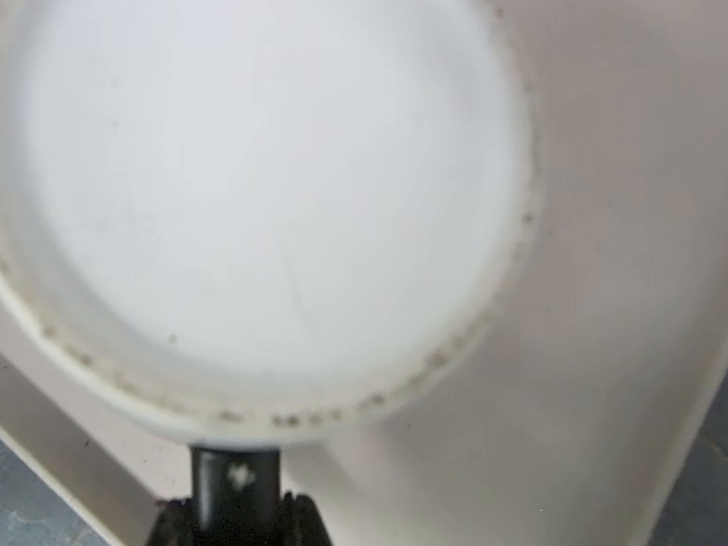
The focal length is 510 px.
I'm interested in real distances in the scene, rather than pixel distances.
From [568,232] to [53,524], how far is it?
0.18 metres

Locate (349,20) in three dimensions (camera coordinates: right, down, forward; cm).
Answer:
(-0.2, -3.2, 6.8)

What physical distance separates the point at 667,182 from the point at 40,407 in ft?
0.67

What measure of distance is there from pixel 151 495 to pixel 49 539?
36mm

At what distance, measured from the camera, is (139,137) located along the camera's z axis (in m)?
0.06

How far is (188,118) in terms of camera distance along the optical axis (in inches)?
2.40

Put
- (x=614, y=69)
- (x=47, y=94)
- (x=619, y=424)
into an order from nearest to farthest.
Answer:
(x=47, y=94) → (x=619, y=424) → (x=614, y=69)

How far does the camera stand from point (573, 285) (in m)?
0.17

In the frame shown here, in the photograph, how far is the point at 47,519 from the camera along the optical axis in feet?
0.48

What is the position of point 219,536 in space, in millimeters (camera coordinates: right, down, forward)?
(-21, 36, 75)

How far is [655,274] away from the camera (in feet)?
0.56

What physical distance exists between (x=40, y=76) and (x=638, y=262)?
16.6 centimetres

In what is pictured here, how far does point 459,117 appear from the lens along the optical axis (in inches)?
2.75

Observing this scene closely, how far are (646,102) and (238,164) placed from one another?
16.1 centimetres

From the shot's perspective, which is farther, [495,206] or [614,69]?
[614,69]

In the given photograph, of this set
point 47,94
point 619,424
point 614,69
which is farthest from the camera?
point 614,69

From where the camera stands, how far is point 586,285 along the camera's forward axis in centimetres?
17.0

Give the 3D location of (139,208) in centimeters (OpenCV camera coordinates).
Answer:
(-2.8, -0.7, 5.9)

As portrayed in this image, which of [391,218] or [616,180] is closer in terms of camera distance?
[391,218]

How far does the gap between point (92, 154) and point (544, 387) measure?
140 mm

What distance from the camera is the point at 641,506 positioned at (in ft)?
0.49

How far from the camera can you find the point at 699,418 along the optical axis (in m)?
0.15

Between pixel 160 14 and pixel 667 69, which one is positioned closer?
pixel 160 14
